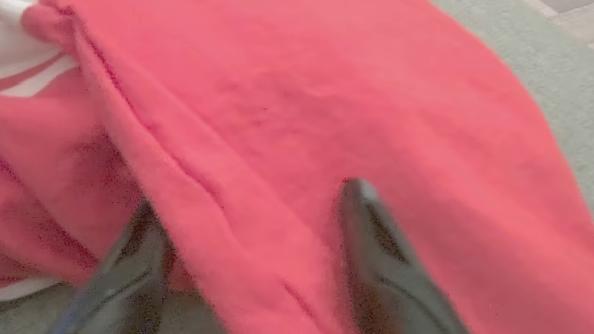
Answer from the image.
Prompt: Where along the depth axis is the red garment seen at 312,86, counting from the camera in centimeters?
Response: approximately 11.1 centimeters

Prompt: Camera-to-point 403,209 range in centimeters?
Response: approximately 10.6 centimeters

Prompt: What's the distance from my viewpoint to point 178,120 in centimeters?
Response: approximately 9.7 centimeters

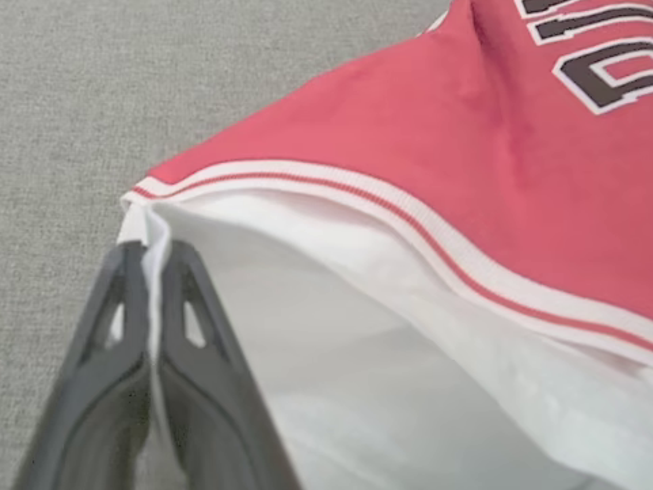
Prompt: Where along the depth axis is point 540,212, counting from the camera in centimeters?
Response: approximately 20.0 centimeters

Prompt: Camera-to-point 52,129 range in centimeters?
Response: approximately 21.9 centimeters

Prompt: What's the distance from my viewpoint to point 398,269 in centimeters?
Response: approximately 16.7 centimeters

